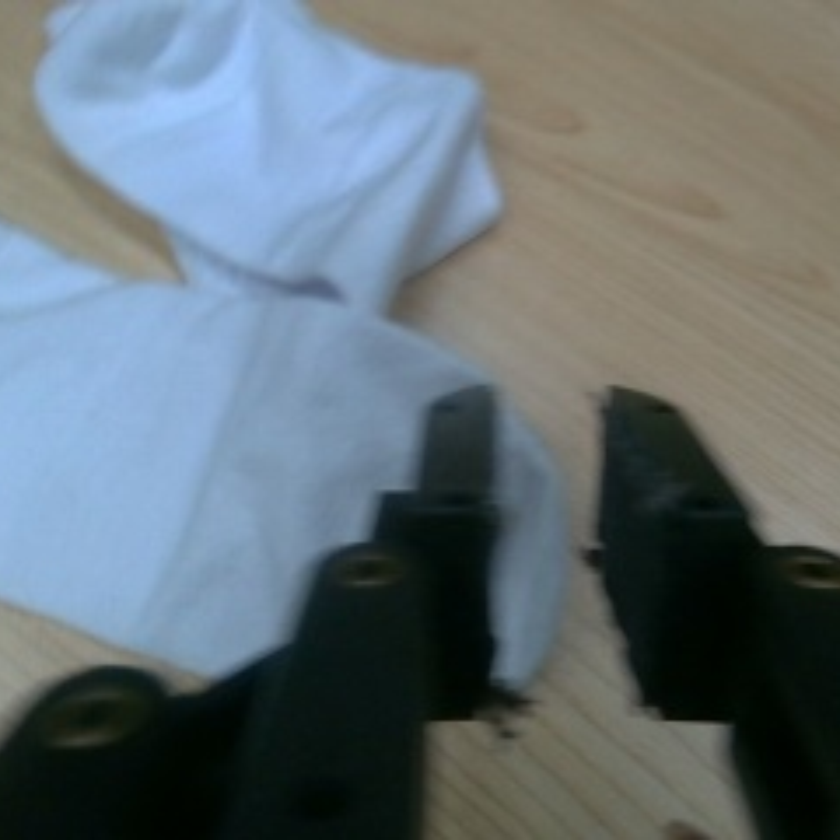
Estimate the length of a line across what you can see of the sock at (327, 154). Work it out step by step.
Physical size ≈ 12.4 cm
Opposite edges: (39, 107), (495, 182)
Size in the image = √((495 - 39)² + (182 - 107)²) = 462 px
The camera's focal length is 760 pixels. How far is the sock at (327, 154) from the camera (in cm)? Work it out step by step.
Depth = focal length × physical size / size in the image = 760 × 12.4 / 462 = 20.4 cm
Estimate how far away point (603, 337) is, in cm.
20.5
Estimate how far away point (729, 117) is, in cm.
24.1
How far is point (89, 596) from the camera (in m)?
0.164
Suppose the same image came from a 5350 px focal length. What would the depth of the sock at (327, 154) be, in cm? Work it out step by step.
Depth = focal length × physical size / size in the image = 5350 × 12.4 / 462 = 143.6 cm
